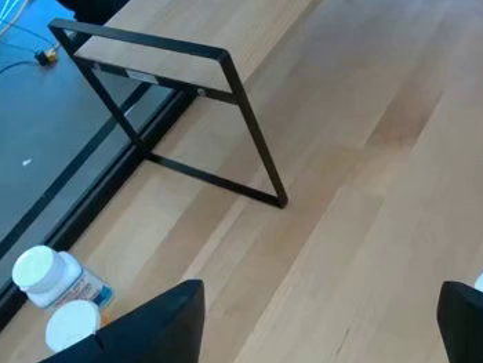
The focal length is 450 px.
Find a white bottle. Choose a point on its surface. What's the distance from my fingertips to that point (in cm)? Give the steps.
Where the fingertips would meet: at (321, 308), depth ~ 11.0 cm
White bottle: at (50, 275), depth ~ 37.8 cm
Ahead = object depth - fingertip depth = 37.8 - 11.0 = 26.8 cm
Right of the fingertips ~ -20.5 cm
Down from the fingertips ~ 1.9 cm
Distance = sqrt(ahead**2 + right**2 + down**2) = sqrt(26.8**2 + (-20.5)**2 + 1.9**2) = 33.8 cm
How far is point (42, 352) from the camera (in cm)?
42.8
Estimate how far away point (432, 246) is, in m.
0.39
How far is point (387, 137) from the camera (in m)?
0.47
